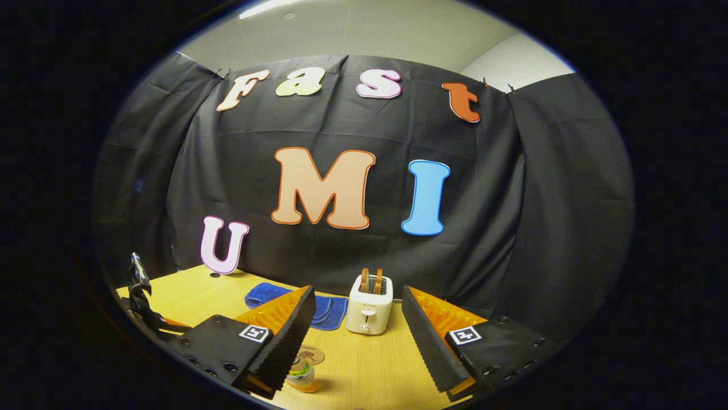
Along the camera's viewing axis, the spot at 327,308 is 53.7 cm out.
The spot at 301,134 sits 64.8 cm from the camera.
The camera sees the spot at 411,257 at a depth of 65.2 cm.
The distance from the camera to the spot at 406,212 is 65.0 cm.
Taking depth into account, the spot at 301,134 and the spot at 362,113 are 26.6 cm apart.
